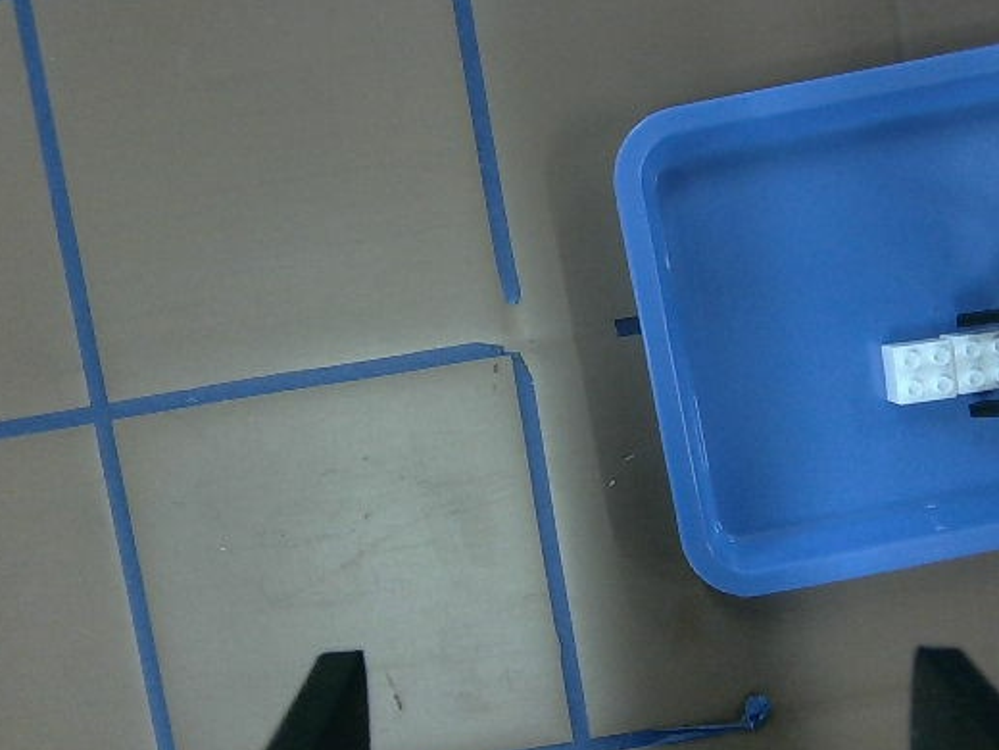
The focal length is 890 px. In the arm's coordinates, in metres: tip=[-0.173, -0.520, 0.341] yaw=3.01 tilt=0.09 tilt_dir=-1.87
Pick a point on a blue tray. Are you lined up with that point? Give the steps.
Blue tray: pixel (811, 224)
Going straight down, the gripper lands at: (593, 423)
Offset right in the picture ≈ 0.125 m
Offset up in the picture ≈ 0.111 m
Picture right, in the arm's axes = (cos(yaw), sin(yaw)) = (cos(3.01), sin(3.01)) = (-0.991, 0.131)
Picture up, in the arm's axes = (-sin(yaw), cos(yaw)) = (-0.131, -0.991)
Move = offset right · picture right + offset up · picture up = 0.125 · (-0.991, 0.131) + 0.111 · (-0.131, -0.991) = (-0.138, -0.094) m
New position = tip + move = (-0.173, -0.520) + (-0.138, -0.094) = (-0.311, -0.614) m
Length of the move = √((-0.138)² + (-0.094)²) = 0.167 m
Lined up (within 0.02 m)? 0.167 ≥ 0.02, so no
